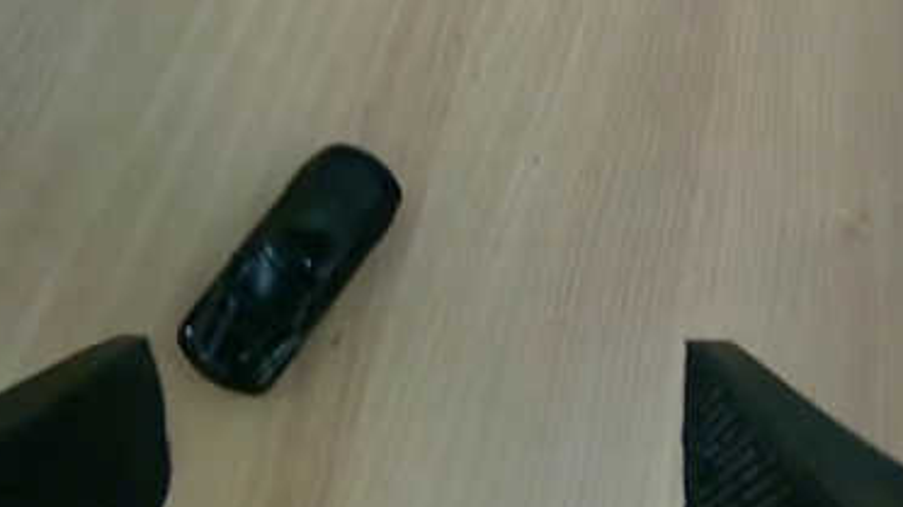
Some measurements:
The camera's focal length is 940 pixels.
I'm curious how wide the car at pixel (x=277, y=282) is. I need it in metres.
0.027 m

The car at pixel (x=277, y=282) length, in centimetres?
6.8 cm

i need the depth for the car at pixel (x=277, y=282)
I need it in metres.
0.230 m

